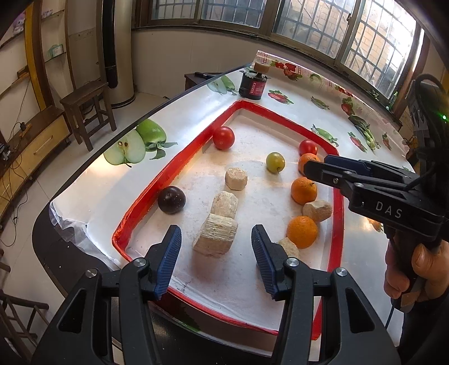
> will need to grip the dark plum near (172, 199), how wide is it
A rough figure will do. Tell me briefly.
3 cm wide.
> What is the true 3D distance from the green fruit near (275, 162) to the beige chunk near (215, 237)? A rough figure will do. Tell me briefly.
Around 13 cm.
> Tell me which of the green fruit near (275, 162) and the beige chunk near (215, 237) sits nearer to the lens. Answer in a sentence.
The beige chunk is nearer.
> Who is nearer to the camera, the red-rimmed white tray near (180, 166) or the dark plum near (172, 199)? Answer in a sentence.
The dark plum is nearer.
